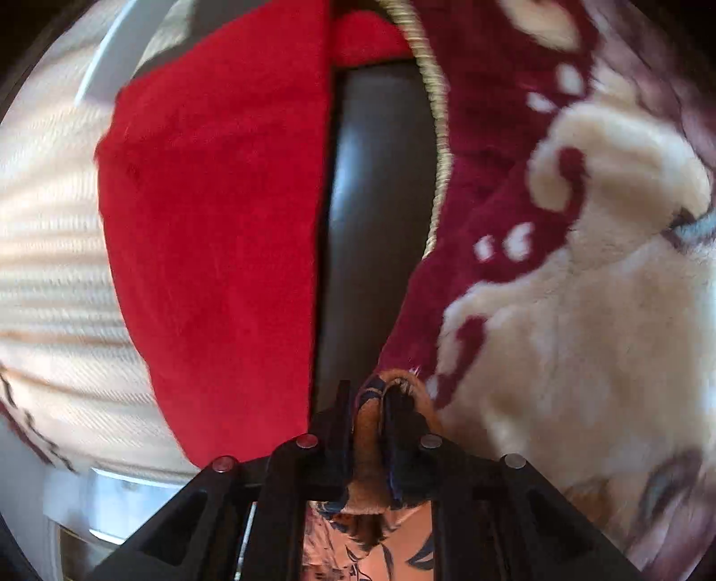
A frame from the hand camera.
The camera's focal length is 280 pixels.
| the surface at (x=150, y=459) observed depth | 1.027 meters |
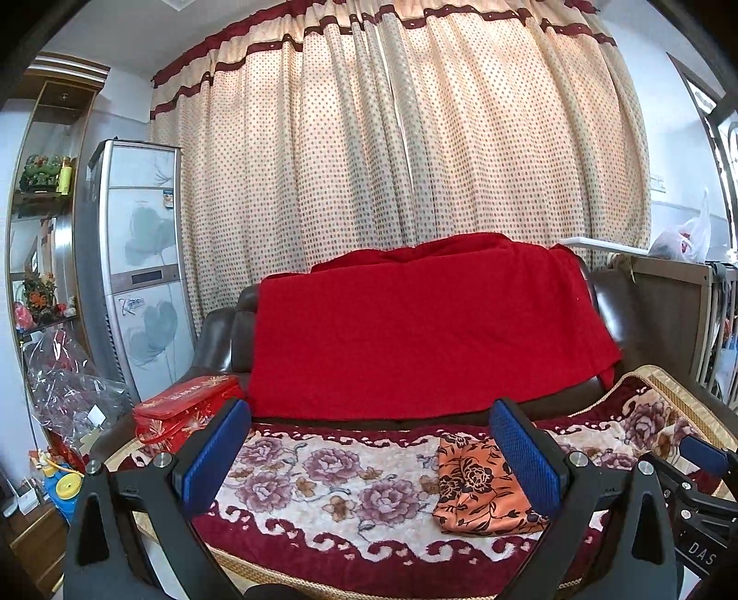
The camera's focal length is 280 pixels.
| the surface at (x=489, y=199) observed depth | 1.222 meters |
